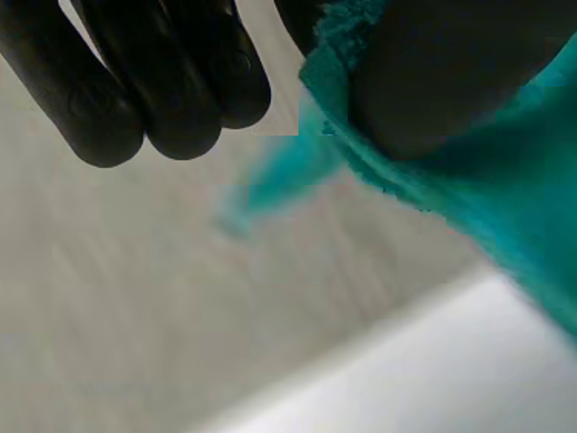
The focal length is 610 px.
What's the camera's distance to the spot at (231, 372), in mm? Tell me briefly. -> 642mm.
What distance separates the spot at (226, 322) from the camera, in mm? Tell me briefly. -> 634mm.
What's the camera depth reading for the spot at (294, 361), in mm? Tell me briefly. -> I'd say 664mm.
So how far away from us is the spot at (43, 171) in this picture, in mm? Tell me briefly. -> I'd say 553mm.
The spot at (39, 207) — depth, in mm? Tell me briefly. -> It's 556mm away.
